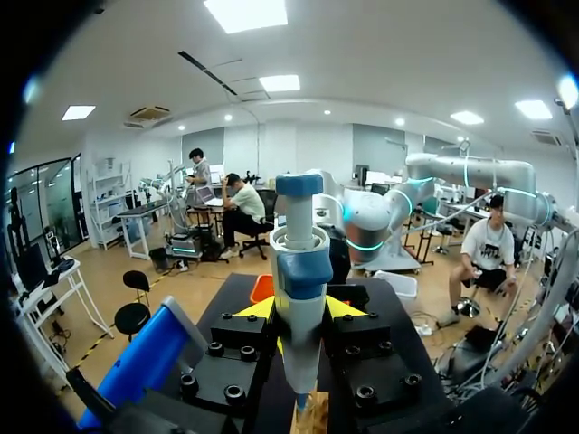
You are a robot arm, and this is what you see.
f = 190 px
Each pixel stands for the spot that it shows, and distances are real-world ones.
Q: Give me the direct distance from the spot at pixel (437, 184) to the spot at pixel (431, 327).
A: 11.1 ft or so.
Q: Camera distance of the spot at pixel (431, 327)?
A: About 4.0 ft.
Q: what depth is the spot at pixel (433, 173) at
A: Maybe 1.7 ft.
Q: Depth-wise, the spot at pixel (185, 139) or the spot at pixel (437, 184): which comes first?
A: Looks like the spot at pixel (437, 184).
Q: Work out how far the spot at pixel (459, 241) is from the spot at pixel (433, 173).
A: About 12.6 ft, straight-line.
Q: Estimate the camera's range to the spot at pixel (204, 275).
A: Somewhere near 6.8 ft.
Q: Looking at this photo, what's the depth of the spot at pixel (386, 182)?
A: I'd estimate 15.9 ft.
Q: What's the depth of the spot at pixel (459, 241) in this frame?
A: Looks like 9.8 ft.
